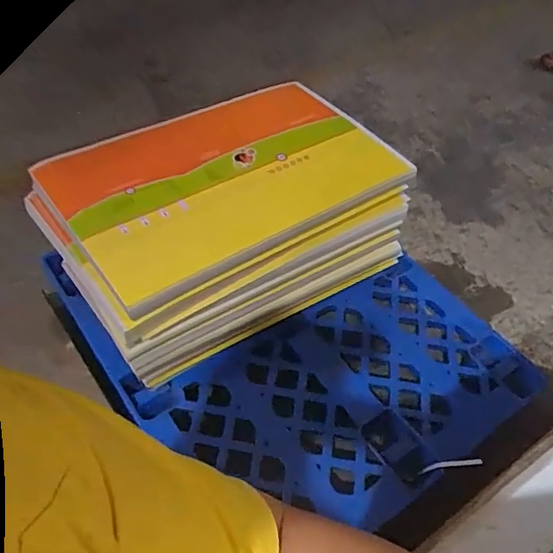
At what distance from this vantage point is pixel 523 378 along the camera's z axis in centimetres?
142.6

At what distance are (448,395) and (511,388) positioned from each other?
173mm

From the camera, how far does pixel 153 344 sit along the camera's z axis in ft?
3.704

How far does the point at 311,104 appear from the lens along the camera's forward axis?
4.707 feet

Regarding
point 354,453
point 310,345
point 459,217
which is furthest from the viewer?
point 459,217

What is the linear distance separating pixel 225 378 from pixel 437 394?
1.799 ft

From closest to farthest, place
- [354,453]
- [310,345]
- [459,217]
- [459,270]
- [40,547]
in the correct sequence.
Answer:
[40,547]
[354,453]
[310,345]
[459,270]
[459,217]

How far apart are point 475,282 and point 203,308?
1.019 m

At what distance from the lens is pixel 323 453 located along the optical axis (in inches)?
49.49

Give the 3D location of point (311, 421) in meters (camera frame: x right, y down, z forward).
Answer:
(0.085, 0.350, 1.286)

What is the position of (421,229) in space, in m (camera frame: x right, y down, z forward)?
(0.518, -0.168, 1.901)

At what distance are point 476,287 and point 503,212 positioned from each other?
0.421 metres

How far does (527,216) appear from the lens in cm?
198.8

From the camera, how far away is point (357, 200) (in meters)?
1.275

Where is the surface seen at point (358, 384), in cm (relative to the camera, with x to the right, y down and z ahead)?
(20.9, 27.5, 134.8)

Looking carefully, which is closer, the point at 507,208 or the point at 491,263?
the point at 491,263

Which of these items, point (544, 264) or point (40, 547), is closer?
point (40, 547)

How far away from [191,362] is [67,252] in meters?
0.382

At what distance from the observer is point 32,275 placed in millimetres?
1443

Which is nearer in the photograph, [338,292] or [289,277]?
[289,277]

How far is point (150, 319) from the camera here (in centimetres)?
106.9

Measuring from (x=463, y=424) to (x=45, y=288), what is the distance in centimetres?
114.1

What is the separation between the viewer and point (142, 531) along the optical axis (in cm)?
27.6
